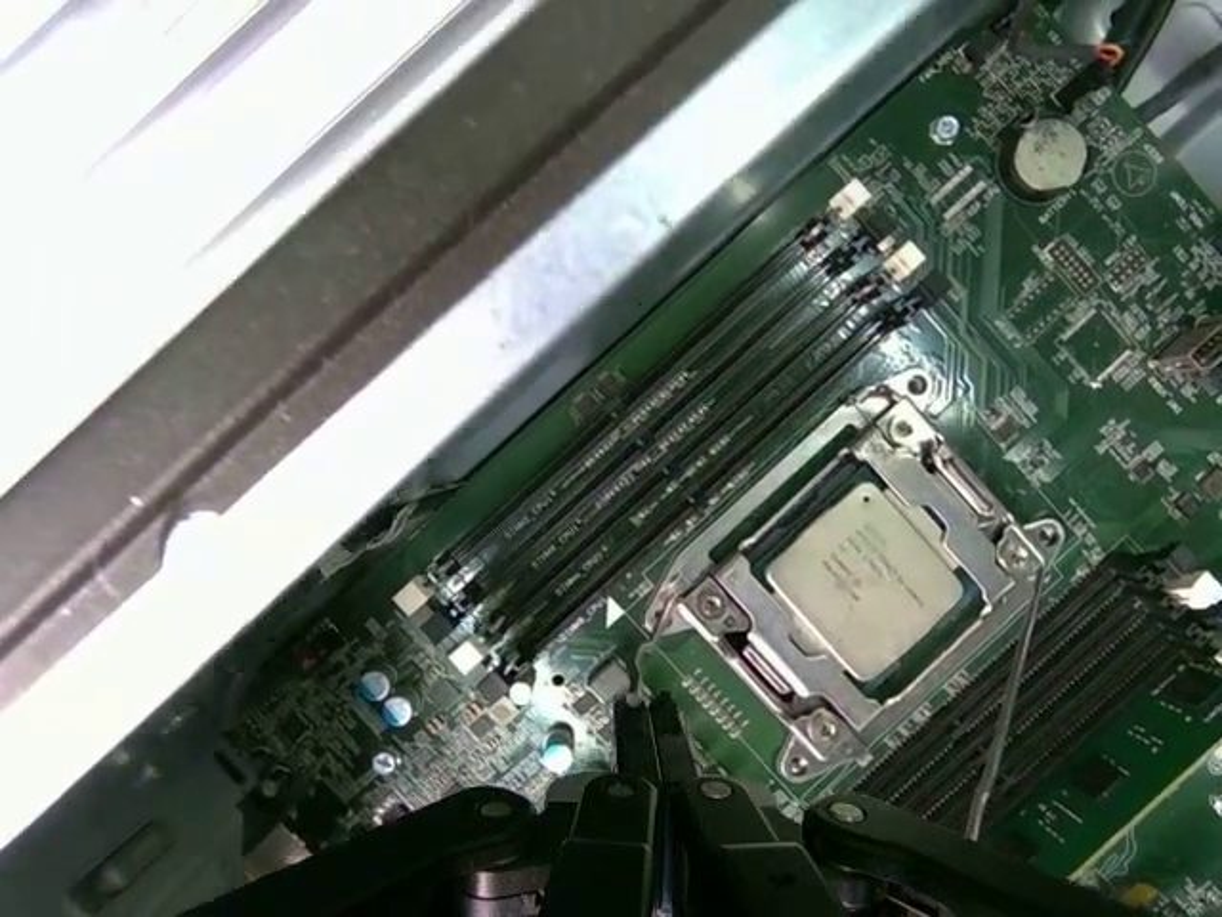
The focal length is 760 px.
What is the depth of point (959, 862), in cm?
9.1
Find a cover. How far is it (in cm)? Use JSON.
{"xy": [915, 457], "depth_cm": 20.0}
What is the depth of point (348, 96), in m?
0.214
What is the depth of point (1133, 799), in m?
0.182
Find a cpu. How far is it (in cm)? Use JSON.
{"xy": [879, 575], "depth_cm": 19.9}
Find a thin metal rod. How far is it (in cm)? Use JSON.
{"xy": [1012, 698], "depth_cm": 19.9}
